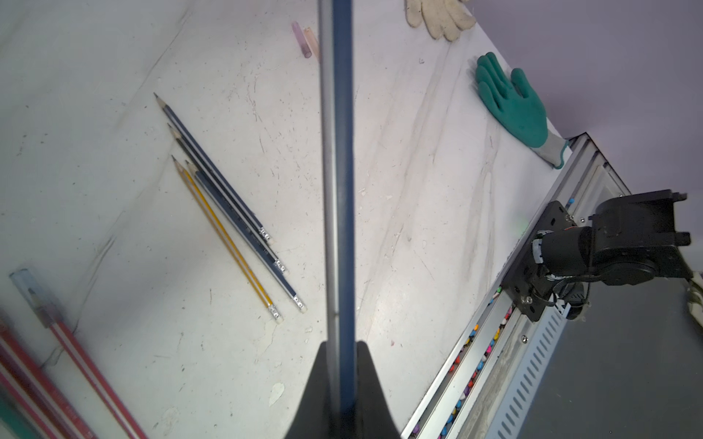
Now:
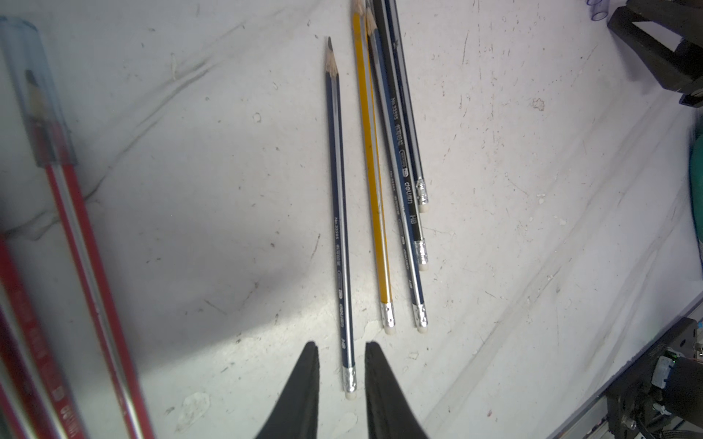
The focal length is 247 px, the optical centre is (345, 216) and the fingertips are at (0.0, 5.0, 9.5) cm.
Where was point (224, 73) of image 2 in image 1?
[123, 237]
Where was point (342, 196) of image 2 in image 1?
[216, 262]
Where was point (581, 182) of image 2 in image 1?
[392, 166]
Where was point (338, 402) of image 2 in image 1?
[266, 380]
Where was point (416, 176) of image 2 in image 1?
[256, 228]
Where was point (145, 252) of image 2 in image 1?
[112, 345]
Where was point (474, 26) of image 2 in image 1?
[262, 130]
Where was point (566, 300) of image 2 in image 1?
[420, 242]
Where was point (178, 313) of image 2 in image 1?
[142, 368]
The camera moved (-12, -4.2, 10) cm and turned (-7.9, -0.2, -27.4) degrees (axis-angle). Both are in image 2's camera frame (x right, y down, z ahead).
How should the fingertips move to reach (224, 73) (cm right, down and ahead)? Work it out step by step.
Same point in image 1: (123, 237)
Lens distortion: small
With the camera's turn undone = (123, 237) rotated by (7.9, 0.2, 27.4) degrees = (142, 97)
Disparity in x = 142 − 224 = -82 px
Pixels from centre = 142 − 345 = -203 px
Depth = (focal length × move right − pixels from centre × move ahead) / disparity = (247 × (-12) − (-203) × 10) / (-82) = (-2964 − (-2030)) / (-82) = -934 / (-82) = 11.4 cm
Right of the camera ≈ -5.6 cm
Down from the camera ≈ -6.2 cm
From the fingertips = (right, down, depth) − fingertips = (-5.6, -6.2, 11.4) − (0.0, 5.0, 9.5) = (-5.6, -11.2, 1.9) cm
Between the fingers? no
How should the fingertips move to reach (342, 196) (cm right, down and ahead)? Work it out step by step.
Same point in image 1: (216, 262)
Lens distortion: small
With the camera's turn undone = (216, 262) rotated by (7.9, 0.2, 27.4) degrees = (218, 165)
Disparity in x = 218 − 342 = -124 px
Pixels from centre = 218 − 345 = -127 px
Depth = (focal length × move right − pixels from centre × move ahead) / disparity = (247 × (-12) − (-127) × 10) / (-124) = (-2964 − (-1270)) / (-124) = -1694 / (-124) = 13.7 cm
Right of the camera = (x − centre x) × depth / focal length = (342 − 345) × 13.7 / 247 = -0.2 cm
Down from the camera = (y − centre y) × depth / focal length = (196 − 216) × 13.7 / 247 = -1.1 cm
From the fingertips = (right, down, depth) − fingertips = (-0.2, -1.1, 13.7) − (0.0, 5.0, 9.5) = (-0.2, -6.1, 4.2) cm
Between the fingers? no
